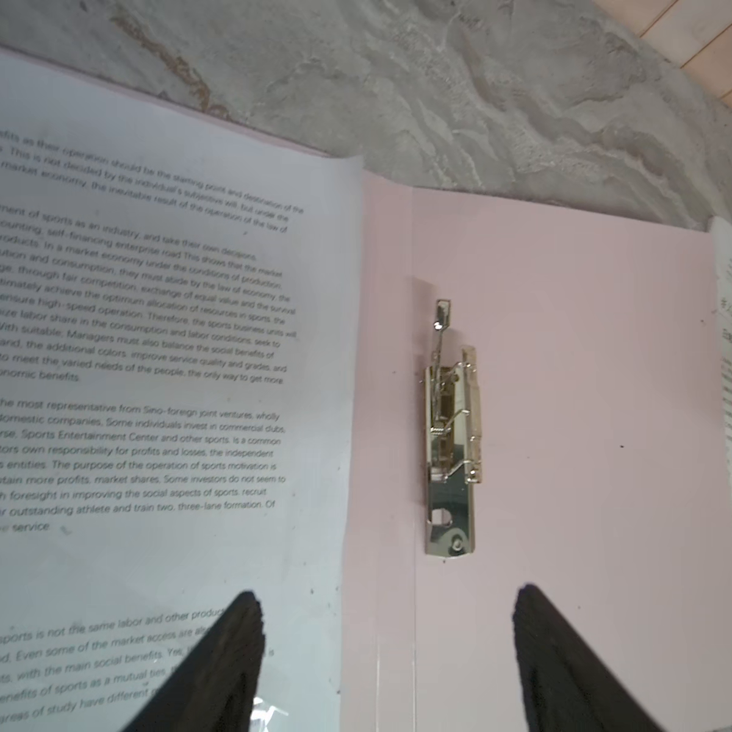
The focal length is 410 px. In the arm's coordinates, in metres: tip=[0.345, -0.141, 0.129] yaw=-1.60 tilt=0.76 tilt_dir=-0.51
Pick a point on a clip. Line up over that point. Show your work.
Clip: pixel (449, 382)
Spot straight below the gripper: (287, 536)
Gap right in the picture ≈ 0.086 m
Gap up in the picture ≈ 0.074 m
Picture right, in the arm's axes = (cos(yaw), sin(yaw)) = (cos(-1.60), sin(-1.60)) = (-0.029, -1.000)
Picture up, in the arm's axes = (-sin(yaw), cos(yaw)) = (1.000, -0.029)
Move = gap right · picture right + gap up · picture up = 0.086 · (-0.029, -1.000) + 0.074 · (1.000, -0.029) = (0.072, -0.088) m
New position = tip + move = (0.345, -0.141) + (0.072, -0.088) = (0.417, -0.229) m
Length of the move = √(0.072² + (-0.088)²) = 0.114 m
Lined up before the move (within 0.02 m)? 0.114 ≥ 0.02, so no
